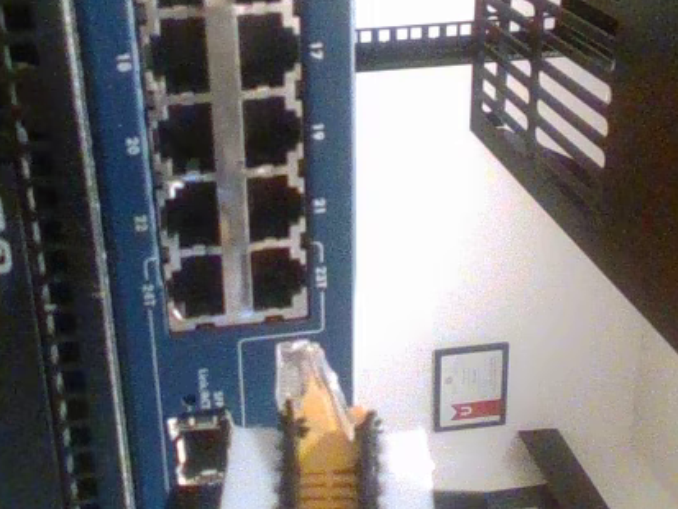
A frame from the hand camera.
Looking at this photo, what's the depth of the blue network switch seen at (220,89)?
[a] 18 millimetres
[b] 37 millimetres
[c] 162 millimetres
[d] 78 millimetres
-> c
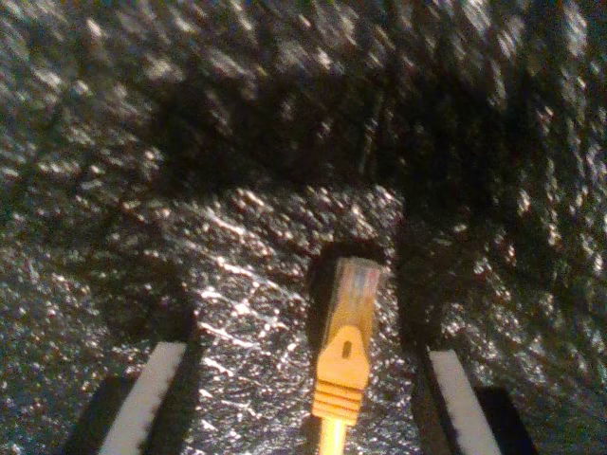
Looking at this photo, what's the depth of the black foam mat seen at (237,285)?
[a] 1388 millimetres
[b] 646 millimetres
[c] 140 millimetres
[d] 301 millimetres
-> c
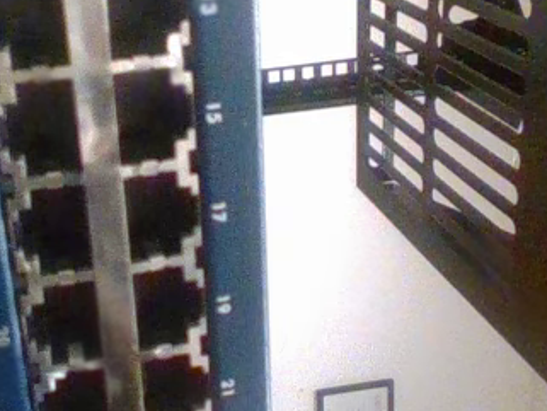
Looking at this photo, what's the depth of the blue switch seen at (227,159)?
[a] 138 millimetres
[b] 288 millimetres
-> a
